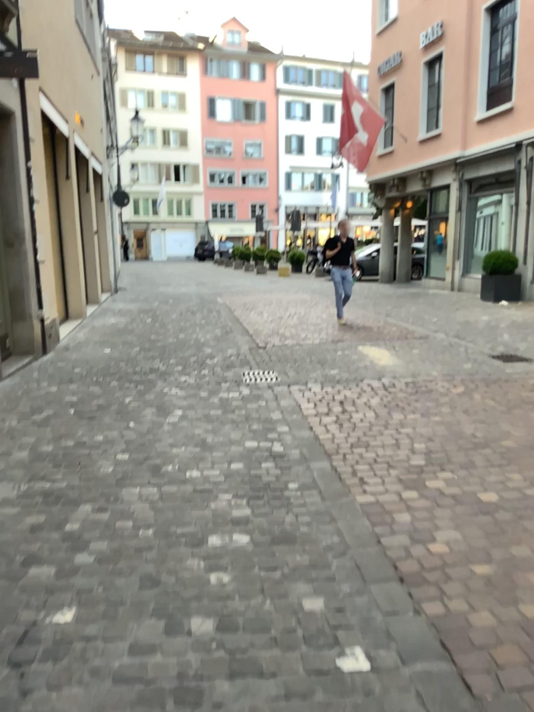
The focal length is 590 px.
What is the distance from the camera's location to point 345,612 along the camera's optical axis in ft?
7.10

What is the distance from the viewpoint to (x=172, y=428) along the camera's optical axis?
13.6 ft

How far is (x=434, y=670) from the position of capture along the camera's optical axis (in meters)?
1.87

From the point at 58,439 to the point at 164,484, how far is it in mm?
989

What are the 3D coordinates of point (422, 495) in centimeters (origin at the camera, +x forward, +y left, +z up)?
(312, -83, -78)

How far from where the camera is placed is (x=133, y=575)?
92.7 inches

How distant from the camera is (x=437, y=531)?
274cm

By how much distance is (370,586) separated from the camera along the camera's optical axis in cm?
232

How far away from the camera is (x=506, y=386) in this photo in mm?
4895

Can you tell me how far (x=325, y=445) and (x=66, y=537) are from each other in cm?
182

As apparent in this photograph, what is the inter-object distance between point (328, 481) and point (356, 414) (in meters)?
1.13

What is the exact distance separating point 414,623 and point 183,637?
820mm

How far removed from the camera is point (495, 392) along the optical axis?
4773 mm

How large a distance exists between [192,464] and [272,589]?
1410 millimetres

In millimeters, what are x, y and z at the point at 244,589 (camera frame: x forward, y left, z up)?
(2295, 83, -944)

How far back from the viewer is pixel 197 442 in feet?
12.9

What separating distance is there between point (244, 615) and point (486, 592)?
3.06ft

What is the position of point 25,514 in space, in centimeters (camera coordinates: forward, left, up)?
(292, 120, -83)
